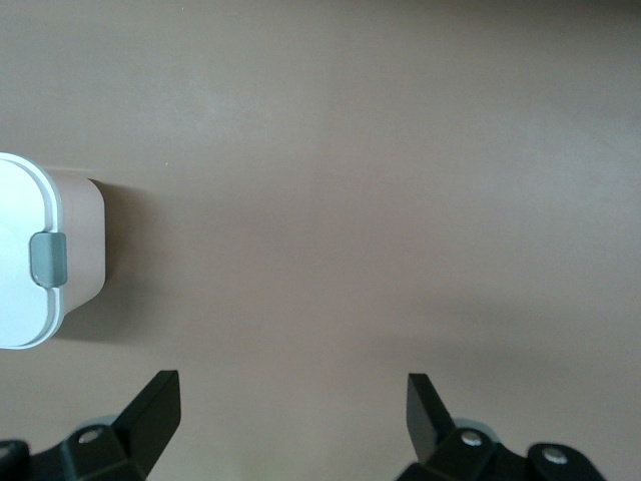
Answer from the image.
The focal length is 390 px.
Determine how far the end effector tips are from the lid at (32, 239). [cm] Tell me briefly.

The gap from the gripper tips to the lid at (32, 239) is around 44.4 centimetres.

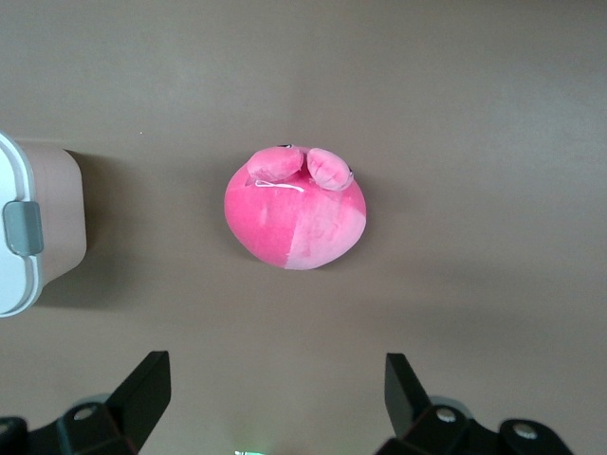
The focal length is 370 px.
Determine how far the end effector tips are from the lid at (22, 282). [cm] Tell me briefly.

The gap from the gripper tips to the lid at (22, 282) is around 44.5 centimetres.

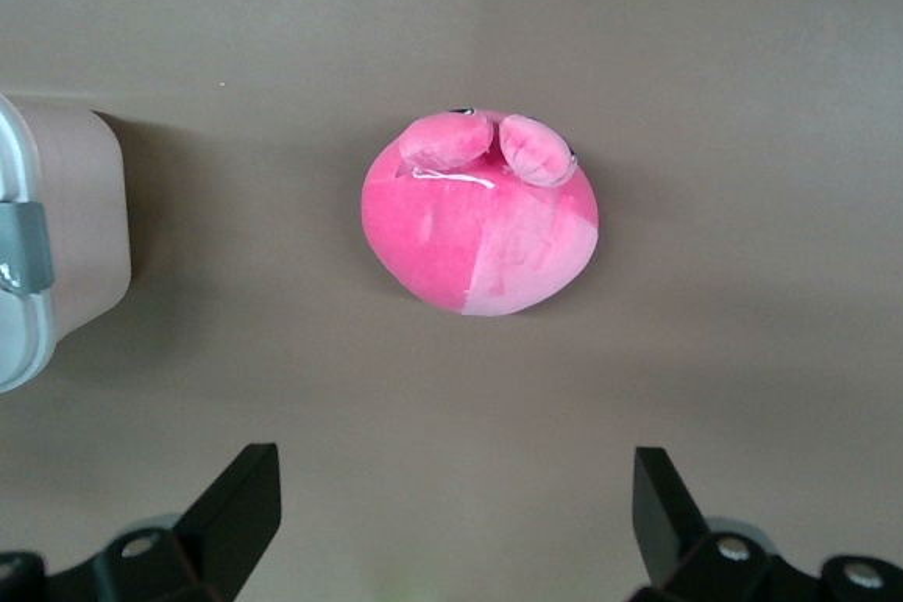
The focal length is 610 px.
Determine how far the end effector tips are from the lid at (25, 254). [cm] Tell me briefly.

The gap from the gripper tips to the lid at (25, 254) is around 42.1 centimetres.

